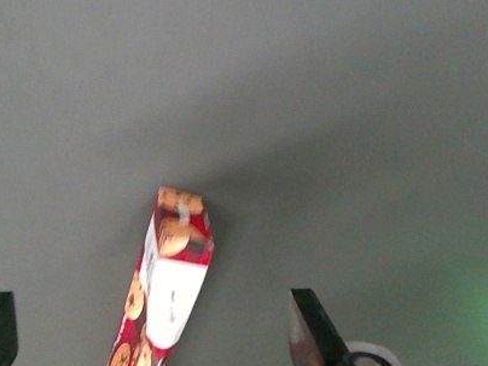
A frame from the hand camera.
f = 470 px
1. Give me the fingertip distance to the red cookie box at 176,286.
The gap is 8.4in.
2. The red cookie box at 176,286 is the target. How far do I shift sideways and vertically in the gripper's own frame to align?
Move the gripper 0.3in right and 3.7in down.
